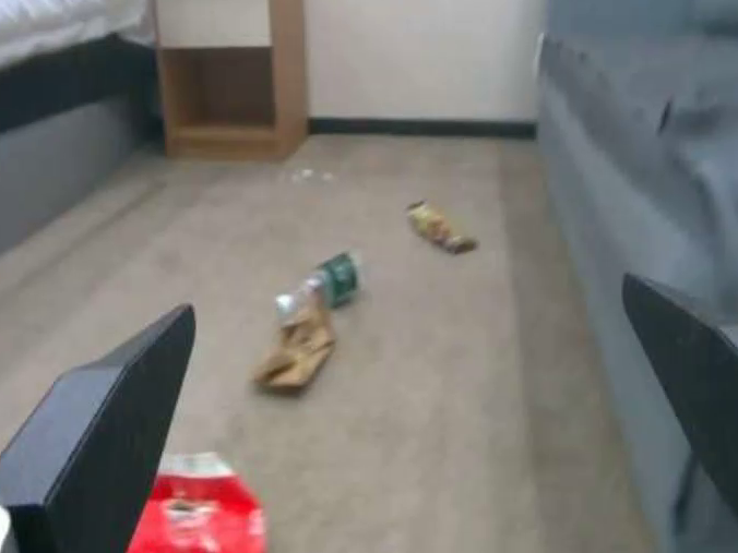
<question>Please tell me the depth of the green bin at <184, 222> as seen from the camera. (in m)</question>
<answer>no green bin visible</answer>
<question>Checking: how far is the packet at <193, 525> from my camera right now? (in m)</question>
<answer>0.54 m</answer>
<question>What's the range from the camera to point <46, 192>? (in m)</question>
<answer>1.32 m</answer>
